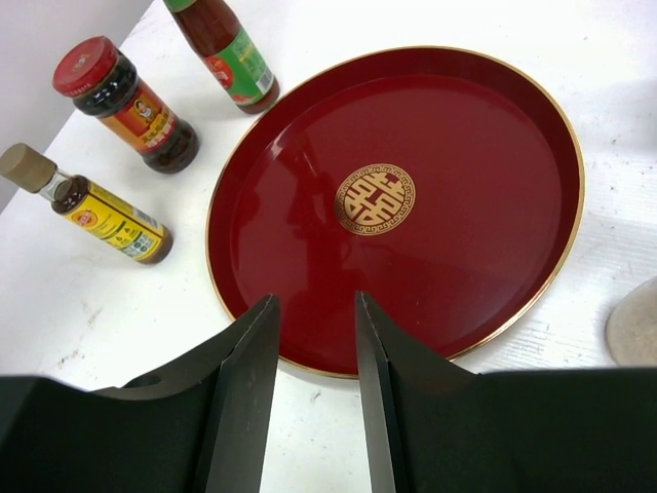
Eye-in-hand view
Prompt: Give the depth of point (66, 63) relative to the camera.
Response: 14.4 inches

Prompt: Point (396, 320) or point (184, 303), farther from camera?
Response: point (184, 303)

Prompt: More than 30 inches between the camera and point (245, 216)? True or false?
Response: false

